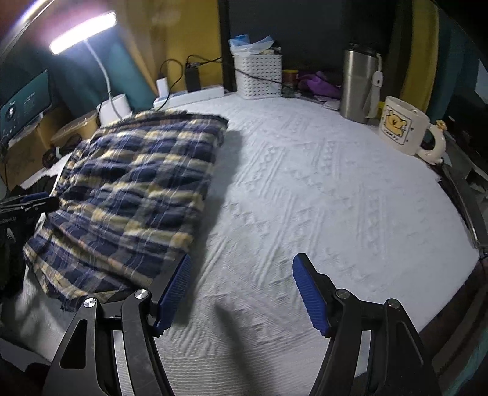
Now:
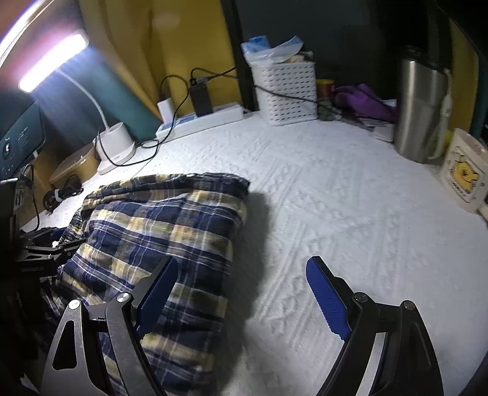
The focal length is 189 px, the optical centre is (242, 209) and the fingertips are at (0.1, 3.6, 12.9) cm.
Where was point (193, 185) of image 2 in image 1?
[190, 117]
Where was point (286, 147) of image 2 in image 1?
[255, 110]
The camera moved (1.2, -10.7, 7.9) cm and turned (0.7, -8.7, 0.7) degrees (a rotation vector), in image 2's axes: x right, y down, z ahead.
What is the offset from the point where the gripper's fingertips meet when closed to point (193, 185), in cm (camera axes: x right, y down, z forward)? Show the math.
Match in image 1: (190, 117)
Lens distortion: too large to triangulate
Depth: about 17.4 cm
Right of the camera = (x - centre x) * depth / focal length = (193 - 242) * 17.4 / 189 = -4.5 cm
Down from the camera = (y - centre y) * depth / focal length = (185 - 209) * 17.4 / 189 = -2.2 cm
From the fingertips = (right, down, depth) - fingertips = (-4.5, -2.2, 17.4) - (0.1, 3.6, 12.9) = (-4.6, -5.8, 4.5) cm
Between the fingers? no
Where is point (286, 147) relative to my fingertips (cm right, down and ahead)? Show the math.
Match in image 1: (255, 110)
Lens distortion: too large to triangulate
Depth: about 26.0 cm
Right of the camera: about 6.5 cm
Down from the camera: about -9.0 cm
From the fingertips = (right, down, depth) - fingertips = (6.5, -9.0, 26.0) - (0.1, 3.6, 12.9) = (6.4, -12.6, 13.1) cm
Between the fingers? no
